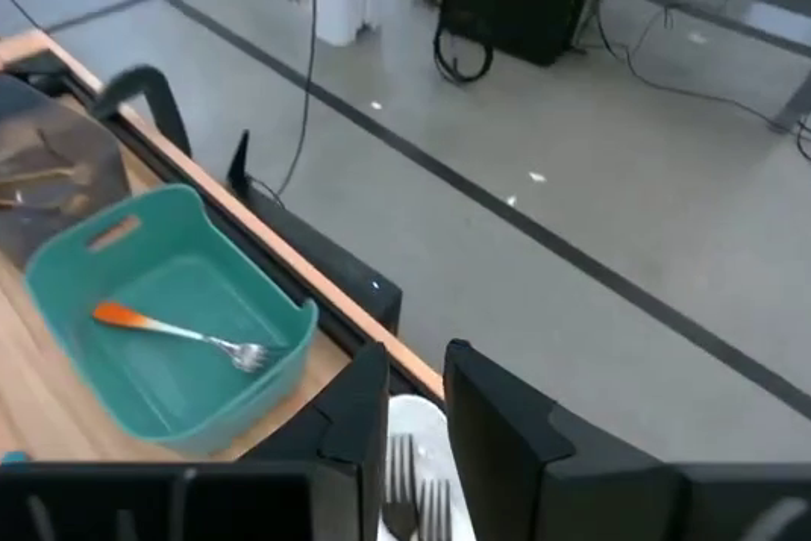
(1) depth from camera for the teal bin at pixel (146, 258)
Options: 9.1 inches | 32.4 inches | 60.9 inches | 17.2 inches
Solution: 17.2 inches
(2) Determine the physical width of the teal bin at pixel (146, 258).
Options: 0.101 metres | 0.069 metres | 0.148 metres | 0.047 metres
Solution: 0.148 metres
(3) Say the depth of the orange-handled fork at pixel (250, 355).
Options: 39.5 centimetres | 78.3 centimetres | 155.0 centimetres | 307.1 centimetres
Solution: 39.5 centimetres
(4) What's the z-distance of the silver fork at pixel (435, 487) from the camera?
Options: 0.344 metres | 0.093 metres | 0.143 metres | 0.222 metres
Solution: 0.344 metres
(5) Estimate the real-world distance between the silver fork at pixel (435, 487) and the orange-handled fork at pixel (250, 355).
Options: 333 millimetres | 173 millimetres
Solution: 173 millimetres
